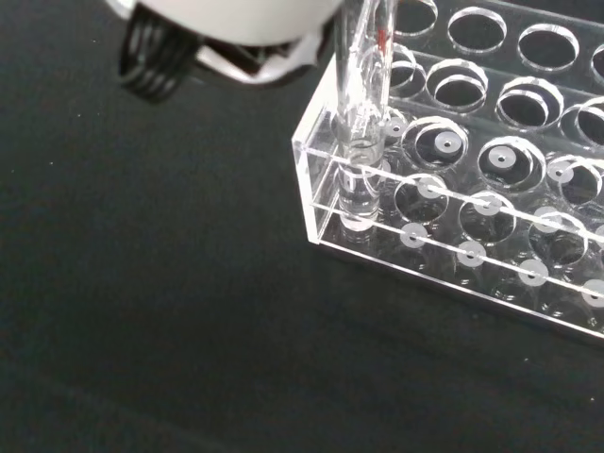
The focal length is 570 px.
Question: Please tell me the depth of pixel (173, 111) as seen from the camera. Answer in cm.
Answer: Roughly 27.9 cm.

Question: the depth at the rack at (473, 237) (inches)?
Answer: Approximately 9.3 in.

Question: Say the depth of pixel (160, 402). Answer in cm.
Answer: It's 22.0 cm away.

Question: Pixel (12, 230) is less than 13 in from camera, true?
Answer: Yes.

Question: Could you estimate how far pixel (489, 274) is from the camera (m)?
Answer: It's about 0.232 m away.

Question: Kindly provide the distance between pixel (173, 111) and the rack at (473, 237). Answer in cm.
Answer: Somewhere around 15.2 cm.

